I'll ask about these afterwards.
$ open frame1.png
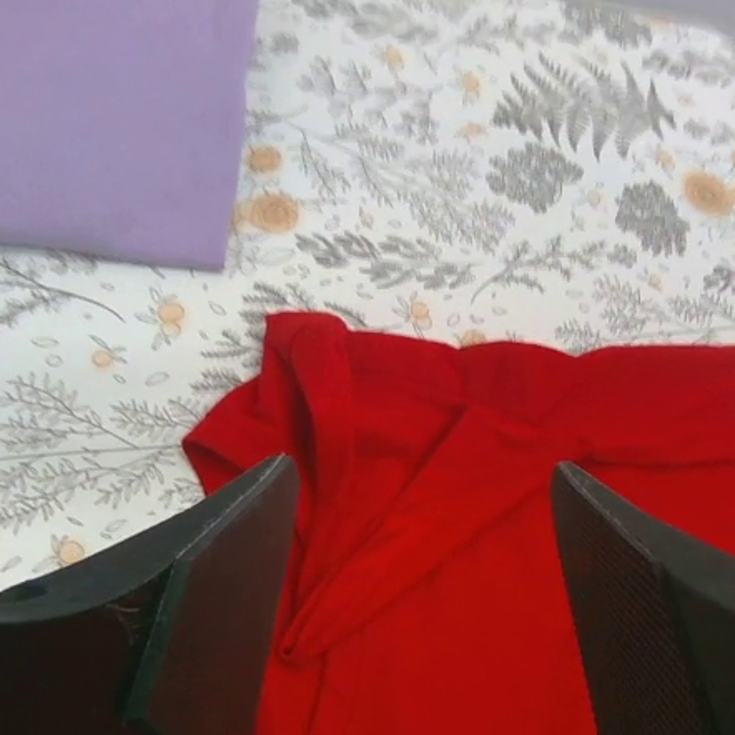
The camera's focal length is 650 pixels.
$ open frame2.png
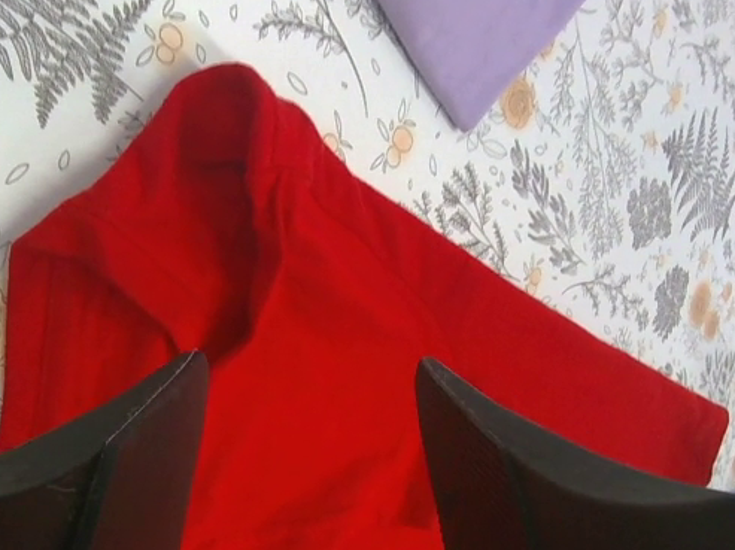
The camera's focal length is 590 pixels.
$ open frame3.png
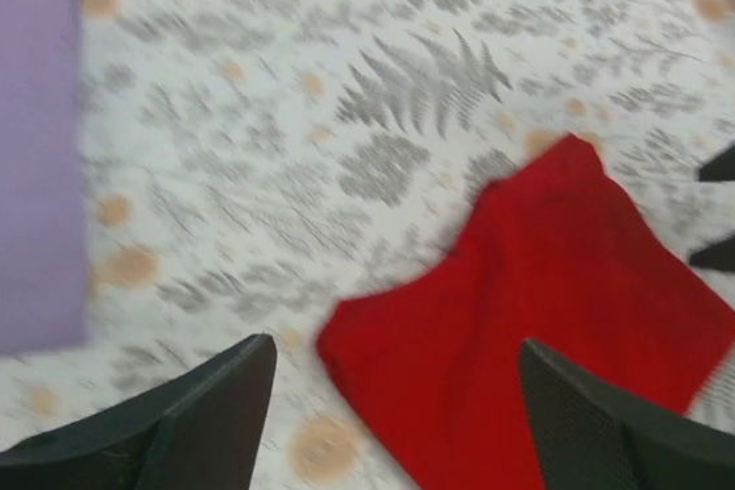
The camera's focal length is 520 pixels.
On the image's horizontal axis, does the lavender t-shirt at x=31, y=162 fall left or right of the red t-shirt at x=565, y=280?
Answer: left
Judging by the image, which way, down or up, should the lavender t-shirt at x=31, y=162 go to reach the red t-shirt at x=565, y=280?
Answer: down
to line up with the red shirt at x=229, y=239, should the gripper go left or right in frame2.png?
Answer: left
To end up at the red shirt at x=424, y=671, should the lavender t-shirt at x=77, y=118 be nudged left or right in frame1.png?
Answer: right
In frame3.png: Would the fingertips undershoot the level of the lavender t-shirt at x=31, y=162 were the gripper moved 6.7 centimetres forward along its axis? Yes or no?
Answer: Yes
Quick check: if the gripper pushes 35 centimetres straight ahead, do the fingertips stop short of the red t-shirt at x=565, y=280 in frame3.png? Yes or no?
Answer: No
